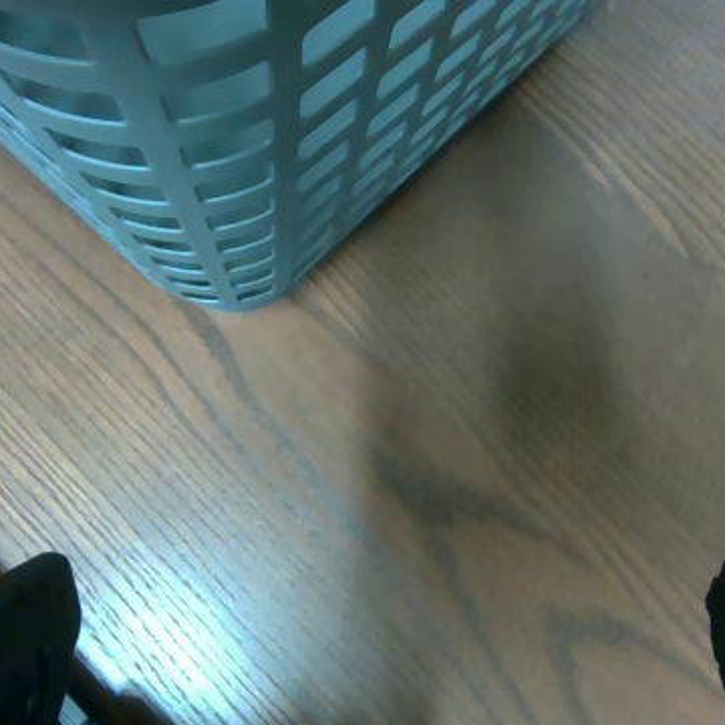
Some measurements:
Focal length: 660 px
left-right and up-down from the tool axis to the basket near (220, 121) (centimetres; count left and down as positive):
4.1, -5.5
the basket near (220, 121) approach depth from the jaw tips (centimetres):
9.7
